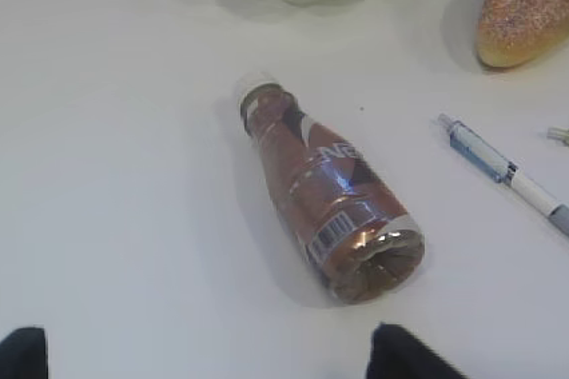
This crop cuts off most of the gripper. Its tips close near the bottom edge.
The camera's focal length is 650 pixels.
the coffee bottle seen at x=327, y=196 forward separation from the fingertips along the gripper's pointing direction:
21.6 centimeters.
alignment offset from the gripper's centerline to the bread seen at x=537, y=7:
21.7 centimeters right; 3.5 centimeters up.
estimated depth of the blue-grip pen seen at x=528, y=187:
39.5 centimeters.
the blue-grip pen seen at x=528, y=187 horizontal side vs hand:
Right.
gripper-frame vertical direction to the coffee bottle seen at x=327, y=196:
Down.
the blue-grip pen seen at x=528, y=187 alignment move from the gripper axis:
19.5 centimeters right; 6.3 centimeters down.
